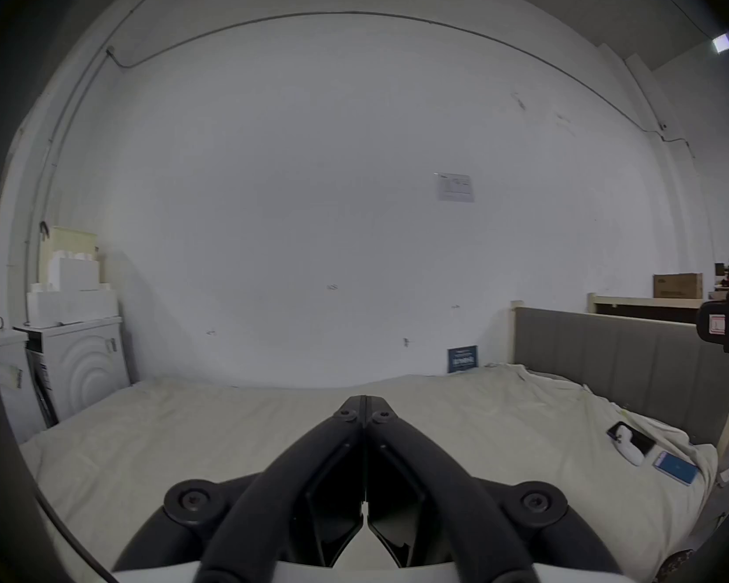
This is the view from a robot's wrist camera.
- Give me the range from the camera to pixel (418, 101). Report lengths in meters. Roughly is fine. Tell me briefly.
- It's roughly 1.17 meters from the lens.
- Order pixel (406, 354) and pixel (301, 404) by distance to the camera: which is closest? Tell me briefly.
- That's pixel (301, 404).
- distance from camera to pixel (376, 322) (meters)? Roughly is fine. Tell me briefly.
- Estimated at 1.17 meters.
